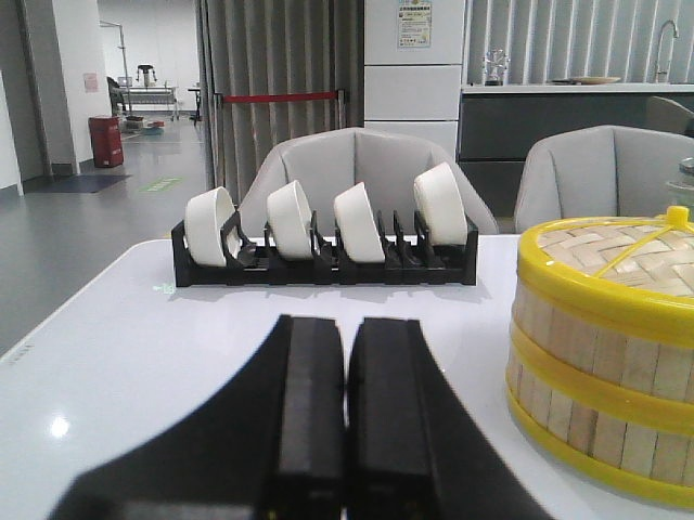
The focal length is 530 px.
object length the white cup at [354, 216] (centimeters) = 10.2
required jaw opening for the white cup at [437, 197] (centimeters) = 5.4
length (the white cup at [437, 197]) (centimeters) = 10.5
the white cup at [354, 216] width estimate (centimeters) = 4.7
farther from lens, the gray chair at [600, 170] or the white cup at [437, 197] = gray chair
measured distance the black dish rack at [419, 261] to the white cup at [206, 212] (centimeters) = 29.5
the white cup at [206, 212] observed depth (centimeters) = 69.9
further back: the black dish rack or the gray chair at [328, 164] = gray chair
